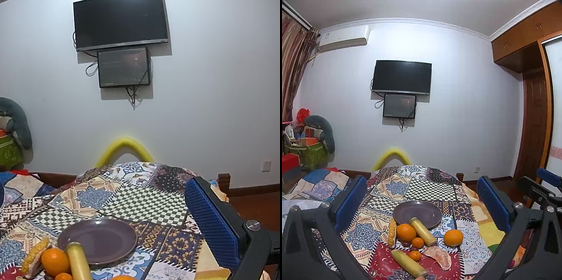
Find the distance between the empty dark purple plate at (97,239) and the camera. Answer: Approximately 0.50 m
Tell me if the spot at (38,62) is farther away than the spot at (115,0). (Y/N) Answer: Y
What's the as-the-crow-flies distance from the empty dark purple plate at (97,239) to the spot at (246,60)? Answer: Approximately 1.61 m
